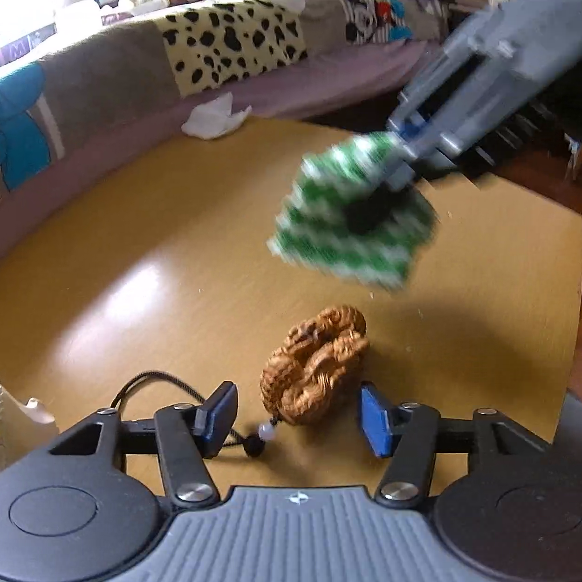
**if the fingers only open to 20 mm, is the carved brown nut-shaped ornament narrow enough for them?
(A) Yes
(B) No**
B

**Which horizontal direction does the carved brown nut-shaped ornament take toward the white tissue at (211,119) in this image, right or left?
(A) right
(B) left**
B

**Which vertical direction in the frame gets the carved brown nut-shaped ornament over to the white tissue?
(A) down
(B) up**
B

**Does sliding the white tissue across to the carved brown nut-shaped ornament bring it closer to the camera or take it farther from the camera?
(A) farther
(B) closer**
B

